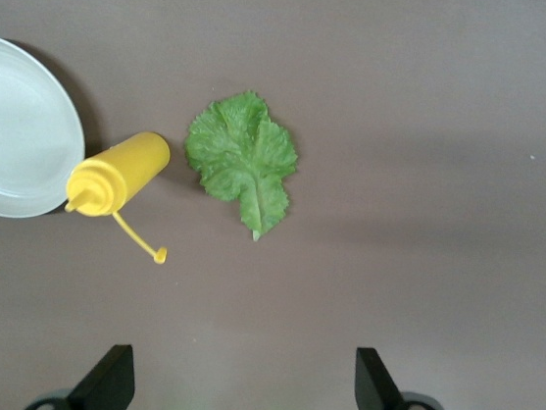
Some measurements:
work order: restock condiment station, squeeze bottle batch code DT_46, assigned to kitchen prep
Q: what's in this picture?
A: a green leaf, a yellow squeeze bottle and part of a white plate sit on a plain brownish-grey surface, with two black gripper fingers at the bottom edge.
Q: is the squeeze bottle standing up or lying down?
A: lying on its side
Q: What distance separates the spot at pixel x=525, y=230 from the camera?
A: Depth: 45.8 cm.
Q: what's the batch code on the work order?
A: the batch code is DT_46.
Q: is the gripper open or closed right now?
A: the gripper is open, with a wide gap between its two black fingers.
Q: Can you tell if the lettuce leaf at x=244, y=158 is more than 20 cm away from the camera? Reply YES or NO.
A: YES.
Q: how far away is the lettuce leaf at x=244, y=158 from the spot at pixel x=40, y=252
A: Looks like 30.3 cm.
